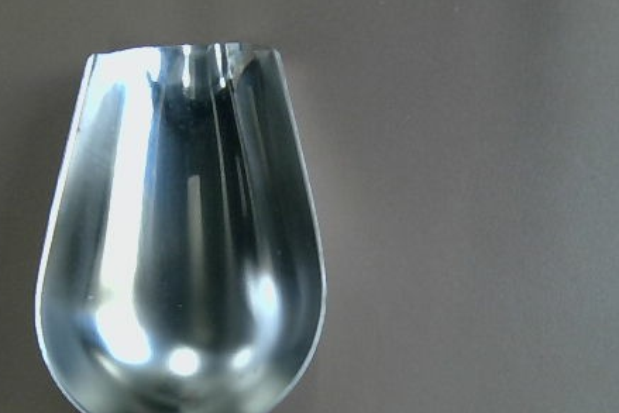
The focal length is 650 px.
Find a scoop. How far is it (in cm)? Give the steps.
Pixel: (182, 276)
Edge pixels: (38, 341), (316, 341)
Span in pixels = 316 − 38 = 278 px
Physical span ≈ 9.0 cm
Depth = focal length × physical span ÷ span in pixels = 650 × 9.0 ÷ 278 = 21.0 cm
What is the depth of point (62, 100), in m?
0.258
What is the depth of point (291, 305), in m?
0.220
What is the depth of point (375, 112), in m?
0.246
